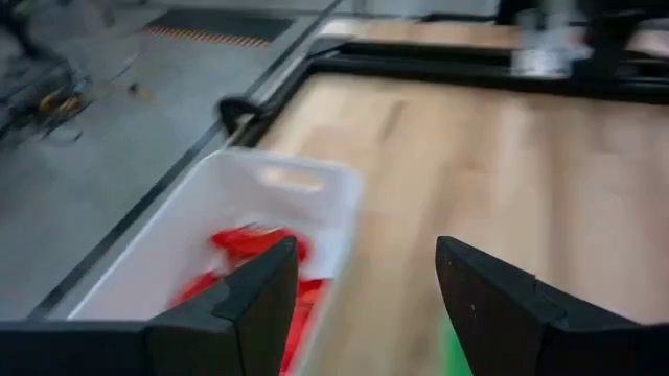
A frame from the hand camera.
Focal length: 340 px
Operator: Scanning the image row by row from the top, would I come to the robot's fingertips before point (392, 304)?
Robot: Yes.
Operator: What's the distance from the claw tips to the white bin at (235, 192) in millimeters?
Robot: 225 millimetres away.
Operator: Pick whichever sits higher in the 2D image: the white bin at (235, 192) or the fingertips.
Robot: The white bin at (235, 192) is higher in the 2D image.
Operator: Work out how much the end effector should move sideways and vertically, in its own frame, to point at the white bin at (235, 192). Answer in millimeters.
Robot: It's 104 millimetres to the left and 51 millimetres down in the gripper's frame.
